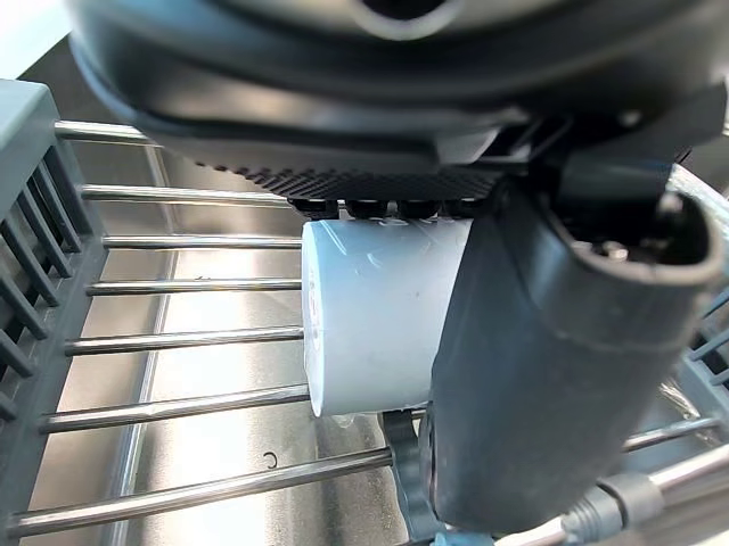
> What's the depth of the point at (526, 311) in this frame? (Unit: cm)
5.1 cm
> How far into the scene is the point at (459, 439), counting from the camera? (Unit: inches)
2.7 in
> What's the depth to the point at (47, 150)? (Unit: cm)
15.0 cm
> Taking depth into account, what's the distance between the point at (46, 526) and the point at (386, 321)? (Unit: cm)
13.1 cm
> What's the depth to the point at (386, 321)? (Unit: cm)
9.9 cm
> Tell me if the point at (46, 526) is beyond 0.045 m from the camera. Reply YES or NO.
YES
